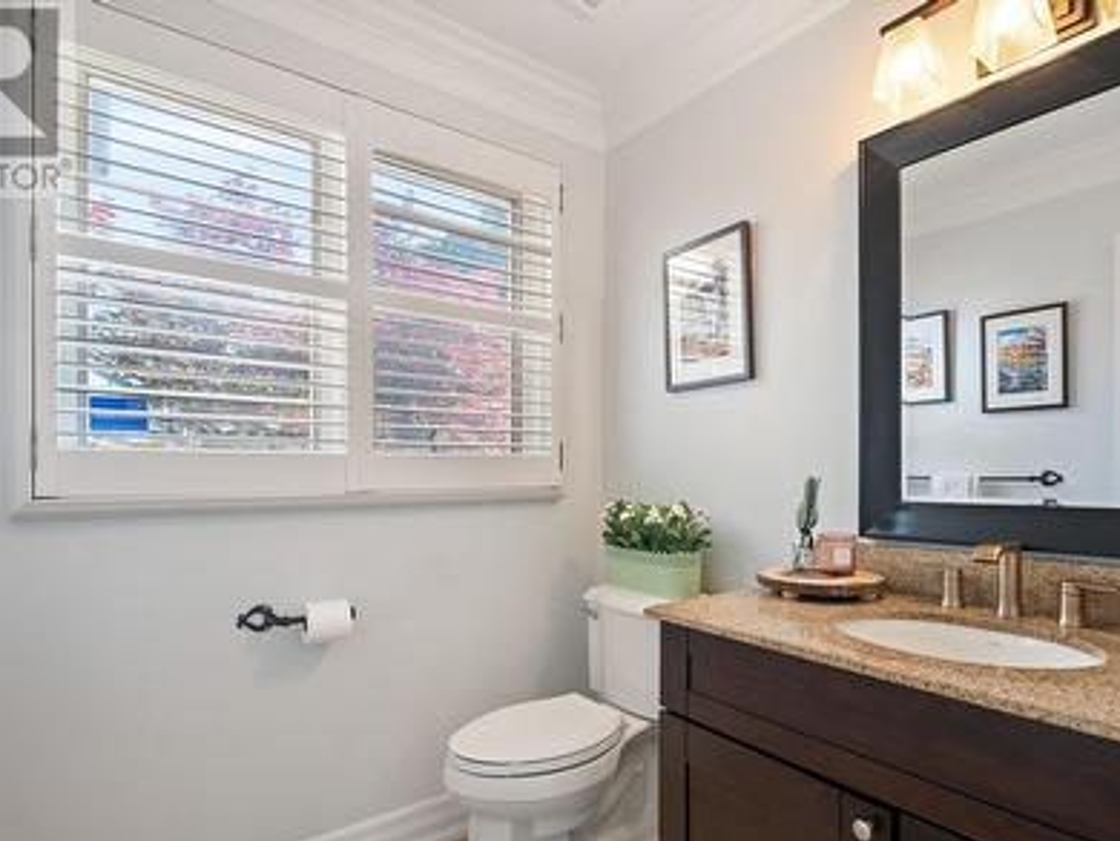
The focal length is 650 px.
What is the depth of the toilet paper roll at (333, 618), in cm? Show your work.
Opposite edges: (304, 619), (356, 619)
Actual span ≈ 13.5 cm
Span in pixels = 356 − 304 = 52 px
Depth = focal length × actual span ÷ span in pixels = 650 × 13.5 ÷ 52 = 168.8 cm
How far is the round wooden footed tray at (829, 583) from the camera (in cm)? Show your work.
Opposite edges: (755, 578), (886, 582)
Actual span ≈ 28.2 cm
Span in pixels = √((886 − 755)² + (582 − 578)²) = 131 px
Depth = focal length × actual span ÷ span in pixels = 650 × 28.2 ÷ 131 = 139.9 cm
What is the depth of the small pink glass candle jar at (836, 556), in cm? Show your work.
Opposite edges: (812, 553), (855, 553)
Actual span ≈ 9.8 cm
Span in pixels = 855 − 812 = 43 px
Depth = focal length × actual span ÷ span in pixels = 650 × 9.8 ÷ 43 = 148.1 cm
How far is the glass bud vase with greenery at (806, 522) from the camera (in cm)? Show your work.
Opposite edges: (813, 475), (801, 569)
Actual span ≈ 22.5 cm
Span in pixels = √((813 − 801)² + (569 − 475)²) = 95 px
Depth = focal length × actual span ÷ span in pixels = 650 × 22.5 ÷ 95 = 153.9 cm
